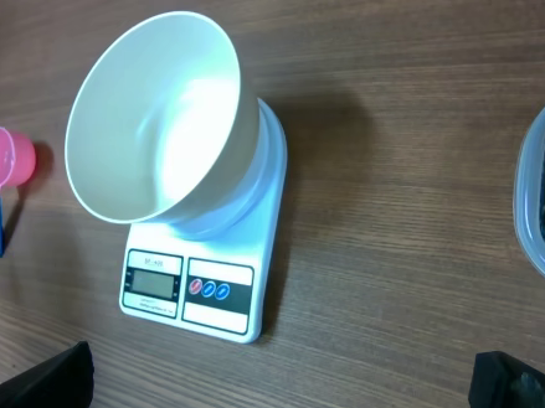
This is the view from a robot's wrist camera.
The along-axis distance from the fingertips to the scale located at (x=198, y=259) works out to 23.0 cm.
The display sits 30.1 cm from the gripper's fingertips.
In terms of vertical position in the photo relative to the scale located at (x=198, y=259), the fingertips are further down.
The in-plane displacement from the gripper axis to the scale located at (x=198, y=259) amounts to 8.0 cm to the left and 10.2 cm down.
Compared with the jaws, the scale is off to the left.
